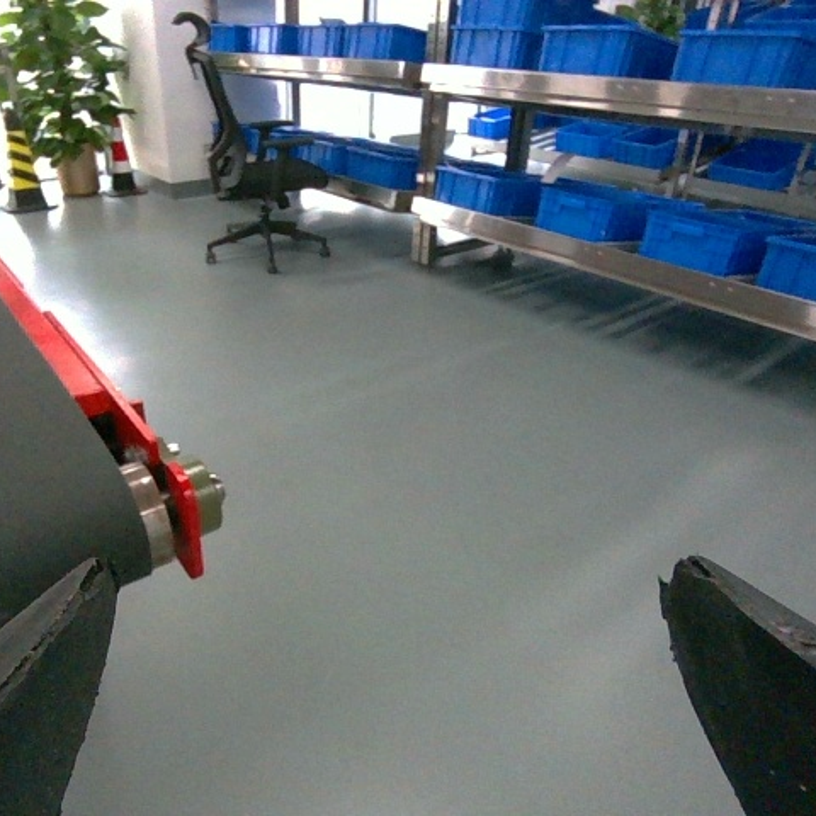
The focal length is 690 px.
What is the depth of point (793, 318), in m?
2.15
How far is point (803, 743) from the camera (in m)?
0.08
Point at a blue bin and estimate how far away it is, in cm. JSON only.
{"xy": [813, 267], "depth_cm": 209.1}
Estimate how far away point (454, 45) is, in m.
2.92
